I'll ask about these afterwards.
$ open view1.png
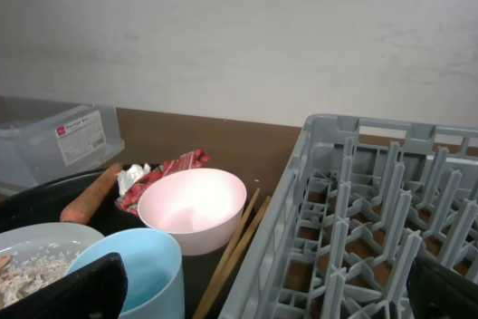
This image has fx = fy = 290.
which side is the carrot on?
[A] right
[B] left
B
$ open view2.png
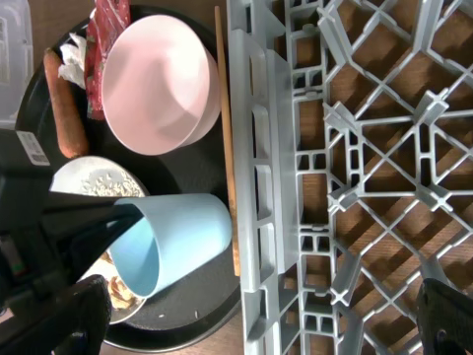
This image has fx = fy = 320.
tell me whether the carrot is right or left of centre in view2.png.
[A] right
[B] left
B
